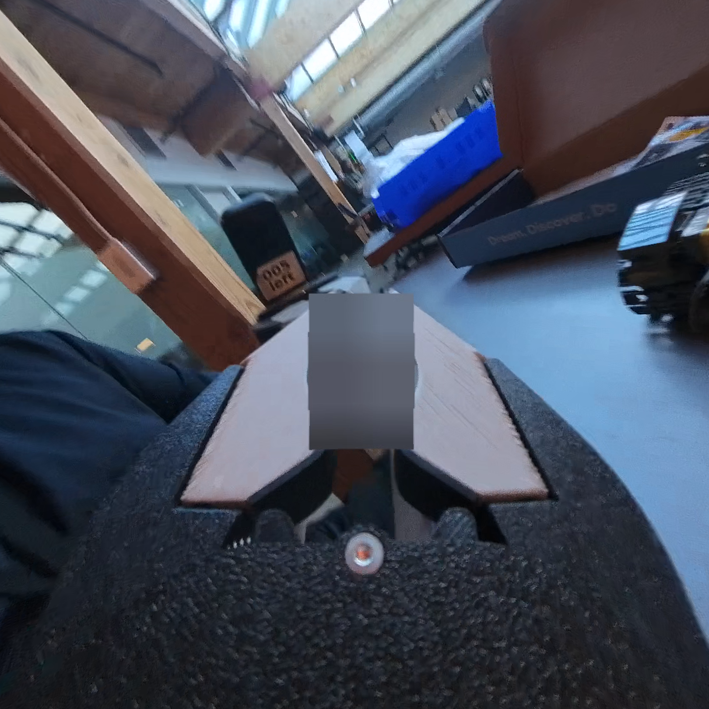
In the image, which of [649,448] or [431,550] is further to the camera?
[649,448]

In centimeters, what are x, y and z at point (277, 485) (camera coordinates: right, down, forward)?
(-1.4, 2.4, 6.7)

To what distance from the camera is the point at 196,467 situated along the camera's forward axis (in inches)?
2.79

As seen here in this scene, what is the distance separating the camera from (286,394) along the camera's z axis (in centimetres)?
8.7

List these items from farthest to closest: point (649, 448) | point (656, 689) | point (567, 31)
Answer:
point (567, 31) → point (649, 448) → point (656, 689)

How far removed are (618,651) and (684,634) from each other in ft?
0.043

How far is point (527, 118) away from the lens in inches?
21.43

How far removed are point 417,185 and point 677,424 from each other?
65.8cm

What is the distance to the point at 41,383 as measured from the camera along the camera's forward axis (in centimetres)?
33.1

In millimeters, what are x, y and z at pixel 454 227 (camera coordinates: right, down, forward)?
(153, -196, 516)

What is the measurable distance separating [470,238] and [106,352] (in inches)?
18.25

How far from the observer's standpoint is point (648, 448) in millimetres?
174

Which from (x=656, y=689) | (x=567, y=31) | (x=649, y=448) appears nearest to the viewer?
(x=656, y=689)

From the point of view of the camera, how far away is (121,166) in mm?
884

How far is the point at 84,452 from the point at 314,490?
308 mm

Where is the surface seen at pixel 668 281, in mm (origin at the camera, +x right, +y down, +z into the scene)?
(178, -43, 190)

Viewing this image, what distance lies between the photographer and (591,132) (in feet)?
1.515

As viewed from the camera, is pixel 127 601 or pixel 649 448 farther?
pixel 649 448

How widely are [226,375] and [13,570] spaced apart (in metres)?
0.242

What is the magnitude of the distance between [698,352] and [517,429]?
0.645 feet

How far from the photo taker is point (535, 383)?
25.8 cm

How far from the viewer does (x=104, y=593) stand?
55 millimetres
